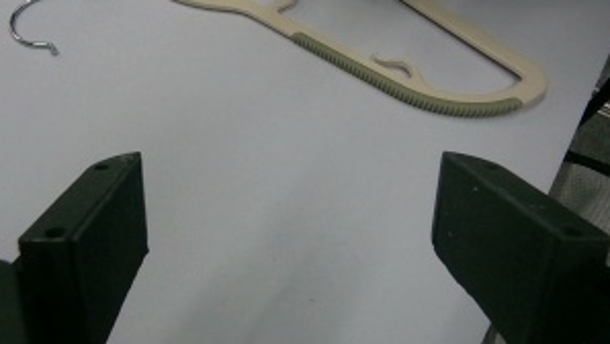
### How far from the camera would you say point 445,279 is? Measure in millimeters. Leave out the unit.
185

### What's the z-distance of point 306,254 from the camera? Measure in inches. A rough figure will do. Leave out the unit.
7

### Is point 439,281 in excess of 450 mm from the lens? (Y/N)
N

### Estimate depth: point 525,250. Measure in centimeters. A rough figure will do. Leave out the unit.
8

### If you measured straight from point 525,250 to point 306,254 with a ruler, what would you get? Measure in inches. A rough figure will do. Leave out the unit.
4

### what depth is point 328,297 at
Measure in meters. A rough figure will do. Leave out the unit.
0.17

